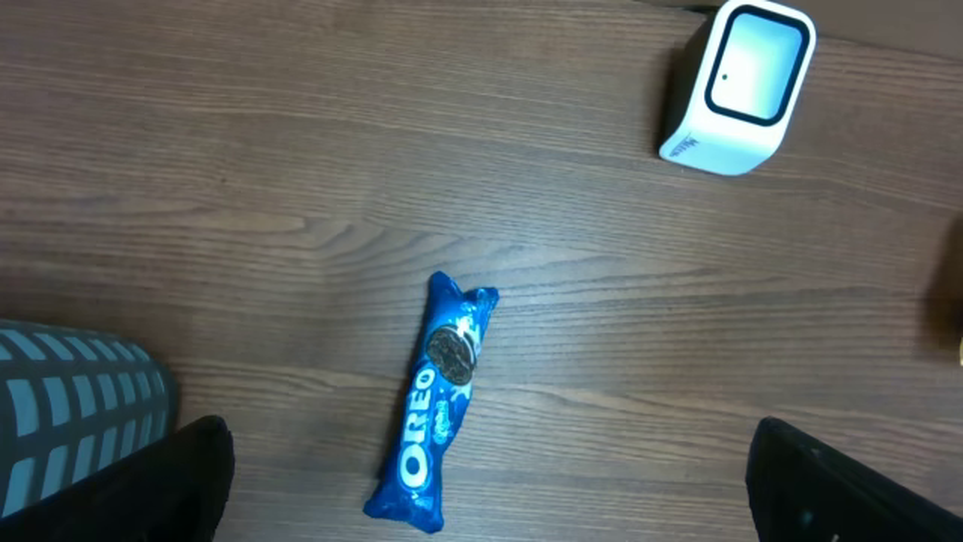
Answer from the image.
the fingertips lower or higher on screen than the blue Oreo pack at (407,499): Higher.
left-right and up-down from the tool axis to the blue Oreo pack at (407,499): 5.6 cm to the left and 23.5 cm down.
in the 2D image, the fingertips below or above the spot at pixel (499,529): Above.
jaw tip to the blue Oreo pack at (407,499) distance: 30.0 cm.
